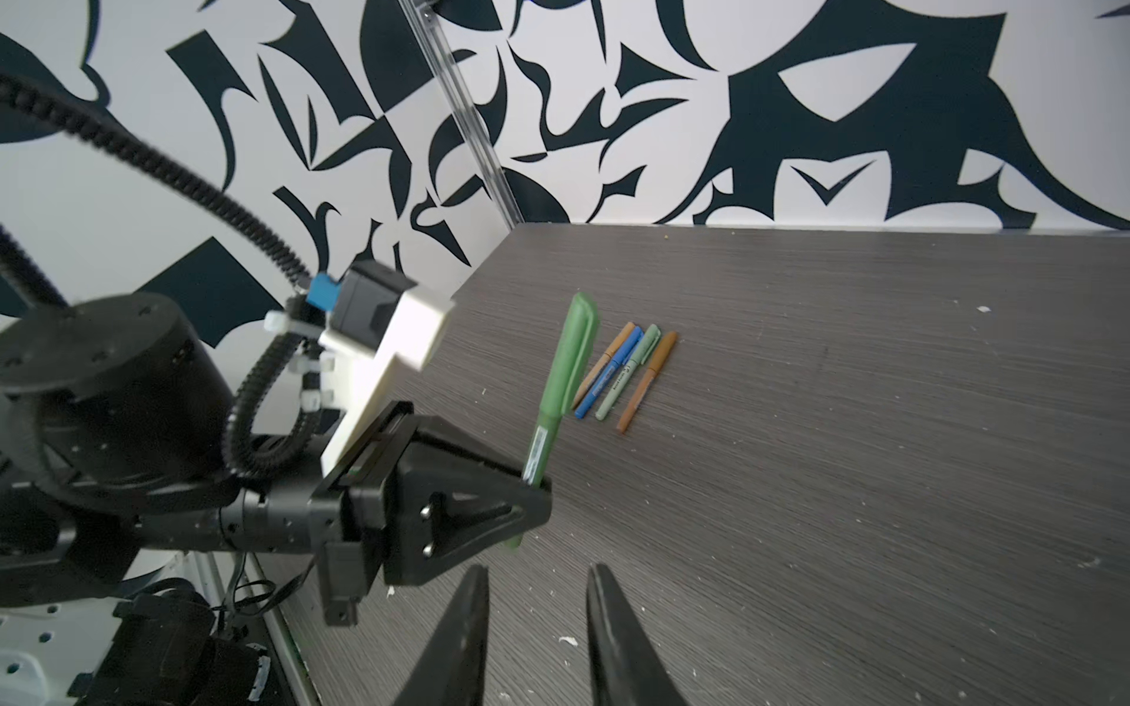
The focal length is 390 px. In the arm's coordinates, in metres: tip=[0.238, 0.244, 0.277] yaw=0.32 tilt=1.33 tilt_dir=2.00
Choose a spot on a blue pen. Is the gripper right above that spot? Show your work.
Blue pen: pixel (637, 334)
Spot straight below the gripper: below the picture
Gap right in the picture ≈ 0.031 m
Gap up in the picture ≈ 0.355 m
Picture right, in the arm's axes = (cos(yaw), sin(yaw)) = (cos(0.32), sin(0.32)) = (0.949, 0.315)
Picture up, in the arm's axes = (-sin(yaw), cos(yaw)) = (-0.315, 0.949)
Move = gap right * picture right + gap up * picture up = 0.031 * (0.949, 0.315) + 0.355 * (-0.315, 0.949) = (-0.082, 0.347) m
Target = tip + move = (0.238, 0.244) + (-0.082, 0.347) = (0.156, 0.591) m
Length of the move = sqrt((-0.082)^2 + 0.347^2) = 0.357 m
Lined up (within 0.02 m)? 0.357 >= 0.02, so no
